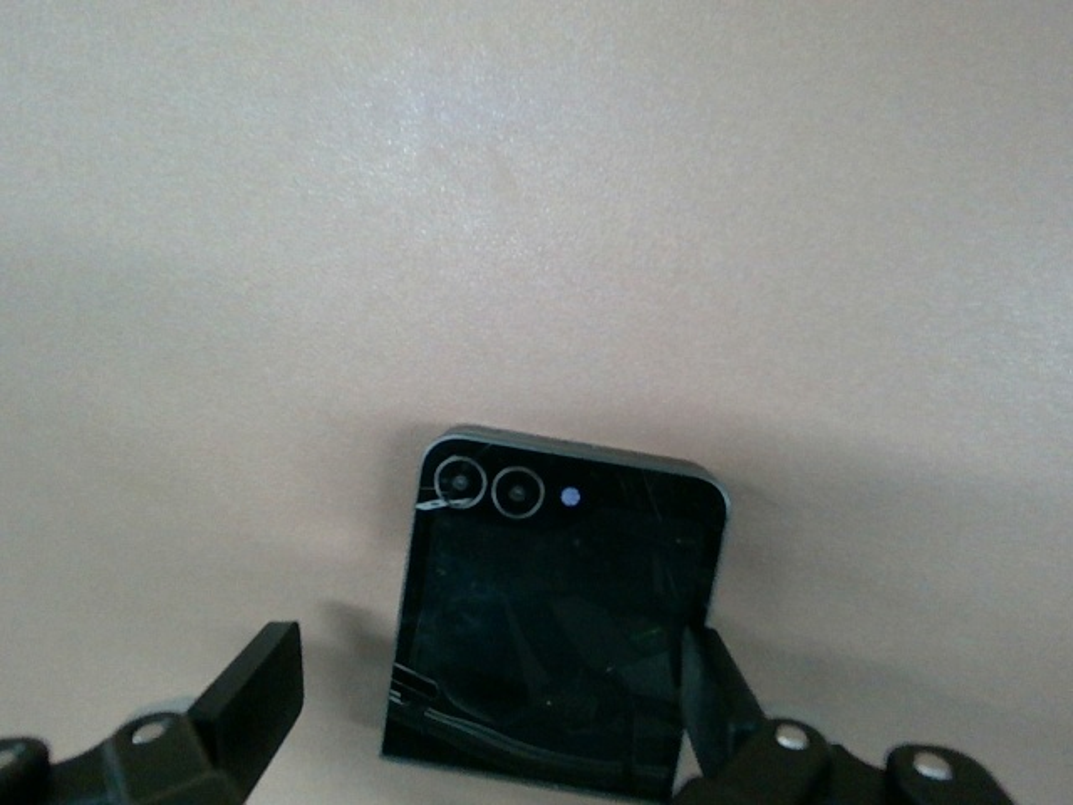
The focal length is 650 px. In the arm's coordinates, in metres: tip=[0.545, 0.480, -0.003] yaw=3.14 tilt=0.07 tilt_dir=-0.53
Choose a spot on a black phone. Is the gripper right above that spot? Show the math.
Black phone: at (554, 629)
Where the gripper would land: (498, 641)
Gap right in the picture: about 0.014 m
Gap up in the picture: about 0.009 m
Picture right, in the arm's axes = (cos(yaw), sin(yaw)) = (cos(3.14), sin(3.14)) = (-1.000, 0.002)
Picture up, in the arm's axes = (-sin(yaw), cos(yaw)) = (-0.002, -1.000)
Move = gap right * picture right + gap up * picture up = 0.014 * (-1.000, 0.002) + 0.009 * (-0.002, -1.000) = (-0.014, -0.009) m
Target = tip + move = (0.545, 0.480) + (-0.014, -0.009) = (0.531, 0.471) m
Length of the move = sqrt((-0.014)^2 + (-0.009)^2) = 0.017 m
Lined up (within 0.02 m)? 0.017 < 0.02, so yes
